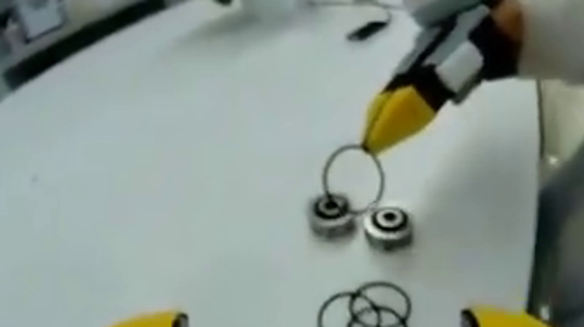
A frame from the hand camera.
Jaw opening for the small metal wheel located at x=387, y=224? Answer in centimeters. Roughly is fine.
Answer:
~4 cm.
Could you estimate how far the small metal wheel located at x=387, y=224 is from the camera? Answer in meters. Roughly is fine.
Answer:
~0.28 m.
